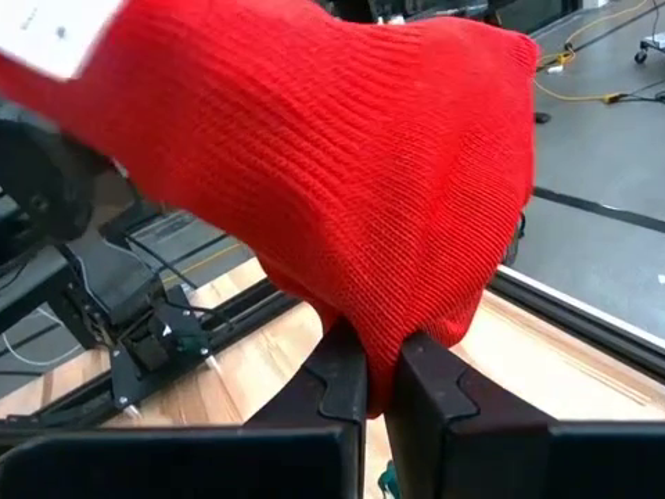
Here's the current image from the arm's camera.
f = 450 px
| the point at 635,386 distance to camera (inches) | 15 |
| the point at 538,27 distance to camera (inches) | 181 |
| the point at 208,137 distance to camera (inches) | 3 |
